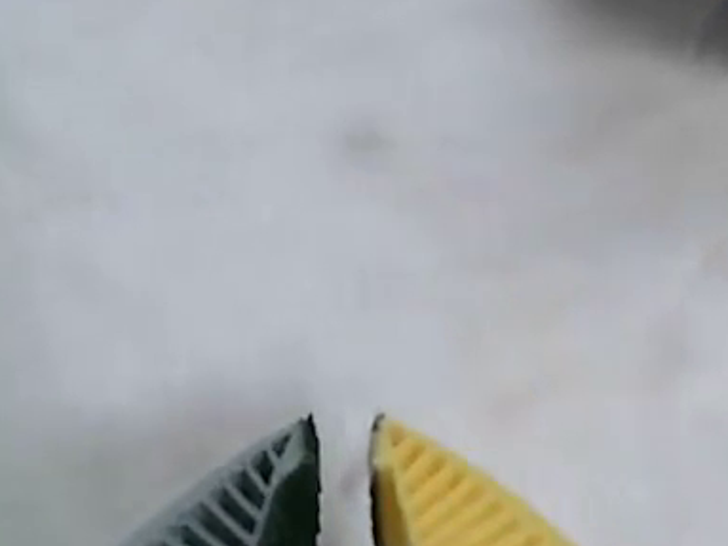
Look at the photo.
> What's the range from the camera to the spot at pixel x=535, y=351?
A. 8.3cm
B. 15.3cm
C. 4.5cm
B
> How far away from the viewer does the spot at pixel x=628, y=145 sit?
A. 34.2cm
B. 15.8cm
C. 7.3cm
B
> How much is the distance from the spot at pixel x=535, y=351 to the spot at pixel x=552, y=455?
1.8cm
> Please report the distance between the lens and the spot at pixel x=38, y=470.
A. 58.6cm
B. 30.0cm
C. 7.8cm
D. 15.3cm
D
